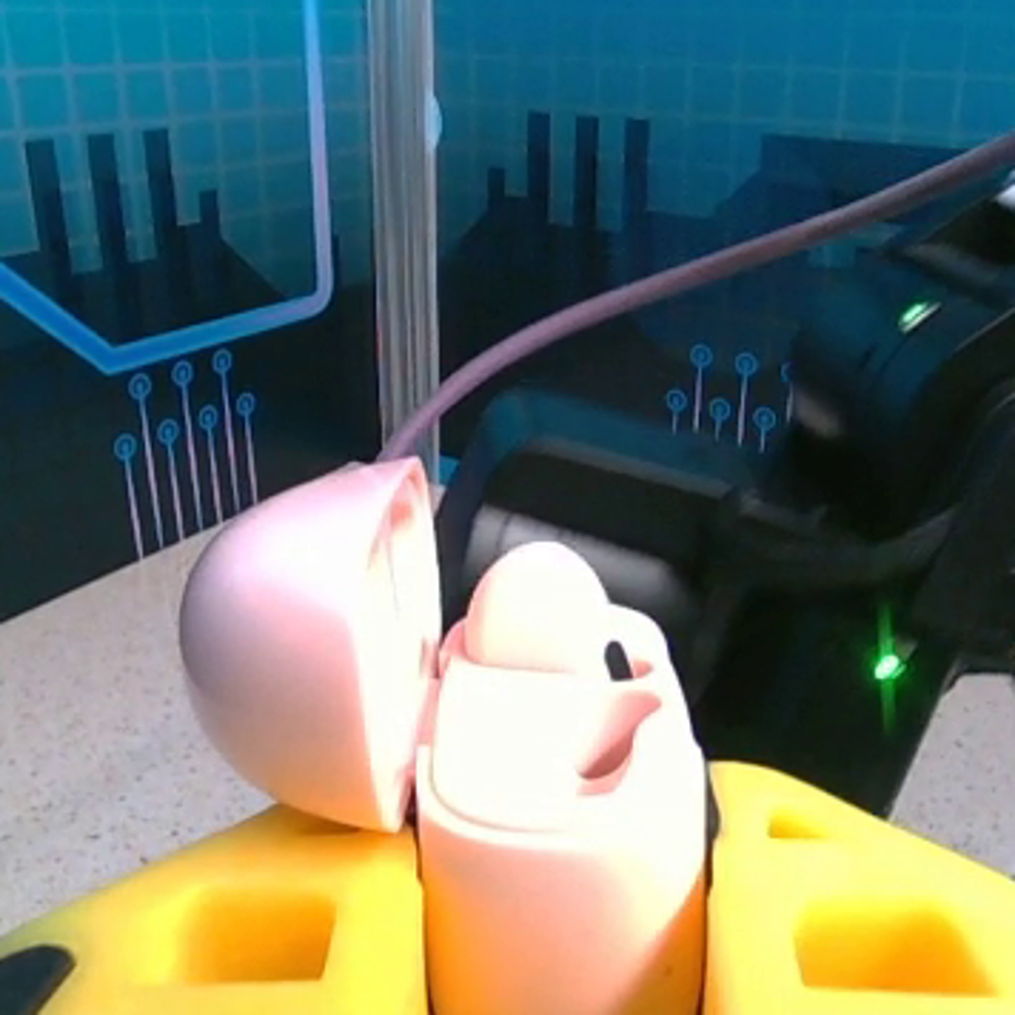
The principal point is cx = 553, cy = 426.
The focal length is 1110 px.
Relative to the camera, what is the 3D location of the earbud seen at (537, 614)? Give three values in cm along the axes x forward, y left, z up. (9.1, 0.1, -1.5)
